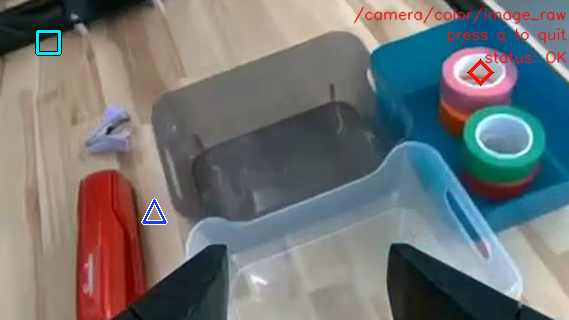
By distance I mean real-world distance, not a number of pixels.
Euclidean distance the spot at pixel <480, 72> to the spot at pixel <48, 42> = 54.0 cm
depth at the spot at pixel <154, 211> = 46.5 cm
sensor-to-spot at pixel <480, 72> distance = 44.2 cm
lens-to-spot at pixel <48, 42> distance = 64.4 cm
